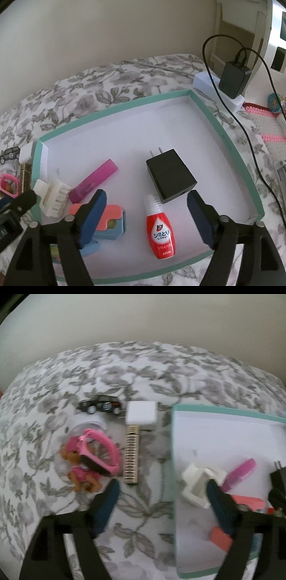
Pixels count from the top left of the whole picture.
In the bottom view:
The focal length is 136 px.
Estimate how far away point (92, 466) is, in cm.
14.4
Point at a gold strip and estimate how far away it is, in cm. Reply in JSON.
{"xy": [131, 456], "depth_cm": 16.6}
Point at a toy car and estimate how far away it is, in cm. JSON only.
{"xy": [101, 406], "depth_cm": 17.2}
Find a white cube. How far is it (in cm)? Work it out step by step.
Pixel: (141, 415)
Edge pixels: (125, 412), (157, 413)
Size in pixels = √((157 - 125)² + (413 - 412)²) = 32 px
True size ≈ 4.5 cm
Distance = focal length · true size / size in pixels = 136 · 4.5 / 32 = 19.1 cm
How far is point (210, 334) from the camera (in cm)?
30.7
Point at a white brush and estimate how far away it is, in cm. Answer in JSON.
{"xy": [197, 488], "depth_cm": 14.6}
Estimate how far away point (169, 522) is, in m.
0.153
